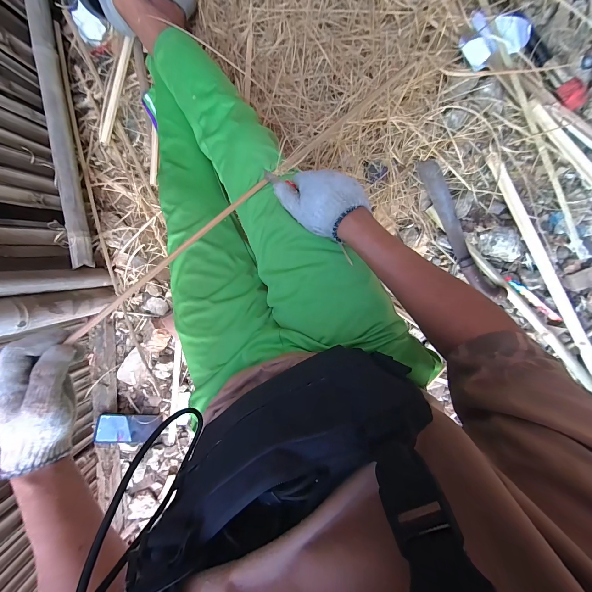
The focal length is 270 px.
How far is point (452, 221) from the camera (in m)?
0.66
